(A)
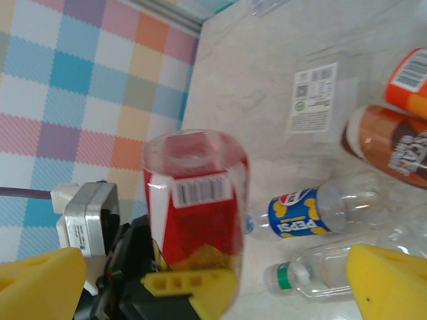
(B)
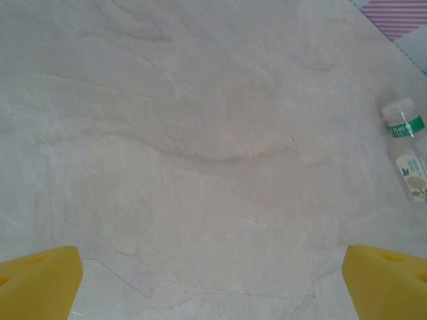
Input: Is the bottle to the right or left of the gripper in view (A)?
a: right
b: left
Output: a
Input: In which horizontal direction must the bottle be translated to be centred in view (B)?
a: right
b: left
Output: b
